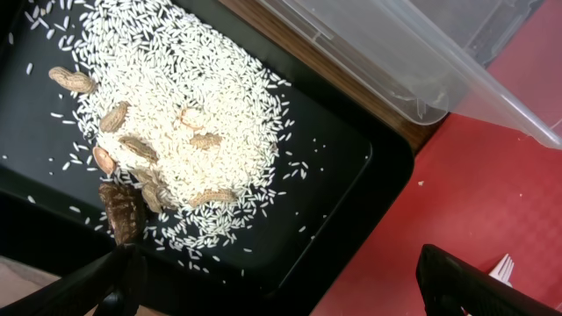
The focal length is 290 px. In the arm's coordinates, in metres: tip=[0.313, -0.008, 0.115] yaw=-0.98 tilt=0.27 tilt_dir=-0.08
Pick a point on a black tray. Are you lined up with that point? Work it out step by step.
Black tray: pixel (293, 266)
Spot straight below the gripper: (252, 165)
Gap right in the picture ≈ 0.034 m
Gap up in the picture ≈ -0.091 m
Picture right, in the arm's axes = (cos(yaw), sin(yaw)) = (cos(-0.98), sin(-0.98)) = (0.557, -0.830)
Picture up, in the arm's axes = (-sin(yaw), cos(yaw)) = (0.830, 0.557)
Move = gap right × picture right + gap up × picture up = 0.034 × (0.557, -0.830) + (-0.091) × (0.830, 0.557) = (-0.057, -0.079) m
New position = tip + move = (0.313, -0.008) + (-0.057, -0.079) = (0.256, -0.087) m
Distance to move = √((-0.057)² + (-0.079)²) = 0.097 m
Lined up (within 0.02 m)? 0.097 ≥ 0.02, so no
